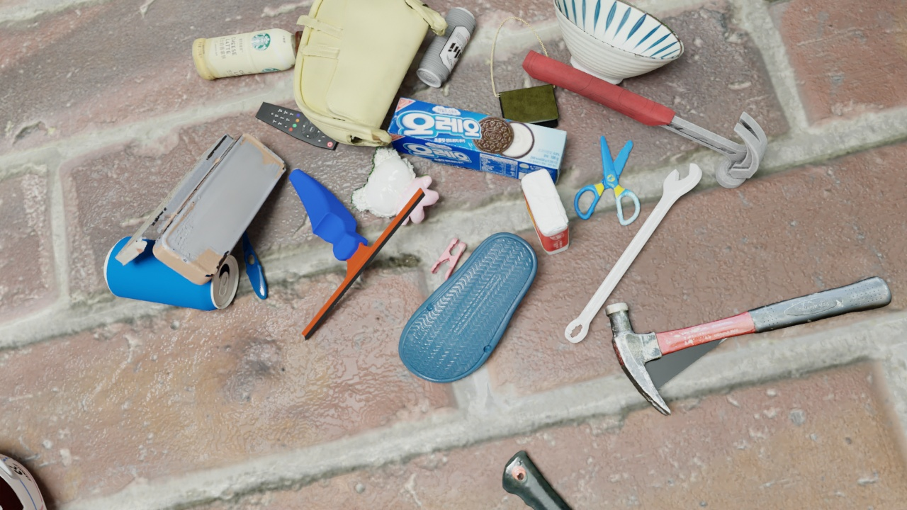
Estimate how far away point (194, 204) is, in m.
0.770
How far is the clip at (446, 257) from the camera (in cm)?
83.3
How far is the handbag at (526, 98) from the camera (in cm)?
88.9
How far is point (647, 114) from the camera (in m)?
0.789
